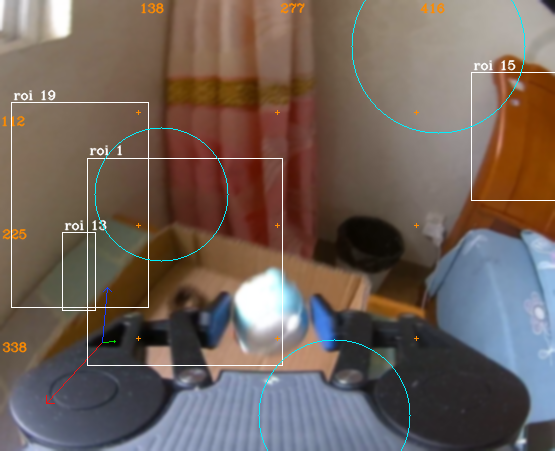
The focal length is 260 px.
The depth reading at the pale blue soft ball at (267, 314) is 0.110 m.
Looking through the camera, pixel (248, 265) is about 0.315 m away.
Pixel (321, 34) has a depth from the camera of 0.693 m.
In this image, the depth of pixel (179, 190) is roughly 0.648 m.
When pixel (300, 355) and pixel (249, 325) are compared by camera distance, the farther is pixel (300, 355).
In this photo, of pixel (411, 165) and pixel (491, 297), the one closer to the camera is pixel (491, 297).
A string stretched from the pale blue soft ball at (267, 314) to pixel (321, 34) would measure 0.897 m.
